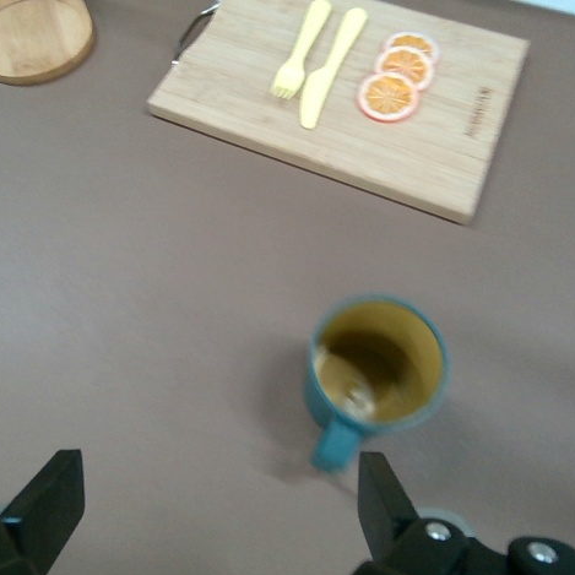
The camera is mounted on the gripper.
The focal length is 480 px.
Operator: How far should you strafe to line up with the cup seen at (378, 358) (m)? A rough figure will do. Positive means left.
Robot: -0.11
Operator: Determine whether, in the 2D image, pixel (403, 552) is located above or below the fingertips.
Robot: below
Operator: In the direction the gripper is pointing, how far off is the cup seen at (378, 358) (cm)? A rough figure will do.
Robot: 20
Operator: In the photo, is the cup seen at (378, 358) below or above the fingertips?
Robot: above
